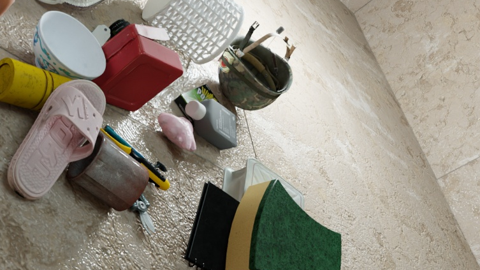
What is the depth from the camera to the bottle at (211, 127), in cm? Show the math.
Edge pixels: (185, 105), (237, 143)
Actual span across the view ≈ 14.5 cm
Span in pixels = √((237 - 185)² + (143 - 105)²) = 64 px
Focal length ≈ 580 px
Depth = focal length · actual span / span in pixels = 580 · 14.5 / 64 = 131.4 cm
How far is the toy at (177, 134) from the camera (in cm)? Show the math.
Edge pixels: (157, 118), (196, 147)
Actual span across the view ≈ 10.3 cm
Span in pixels = √((196 - 157)² + (147 - 118)²) = 49 px
Depth = focal length · actual span / span in pixels = 580 · 10.3 / 49 = 121.9 cm
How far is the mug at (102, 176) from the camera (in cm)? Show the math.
Edge pixels: (72, 162), (129, 208)
Actual span across the view ≈ 12.2 cm
Span in pixels = √((129 - 72)² + (208 - 162)²) = 73 px
Depth = focal length · actual span / span in pixels = 580 · 12.2 / 73 = 96.9 cm
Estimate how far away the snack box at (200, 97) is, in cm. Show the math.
Edge pixels: (176, 105), (212, 91)
Actual span across the view ≈ 9.2 cm
Span in pixels = √((212 - 176)² + (105 - 91)²) = 39 px
Depth = focal length · actual span / span in pixels = 580 · 9.2 / 39 = 136.8 cm
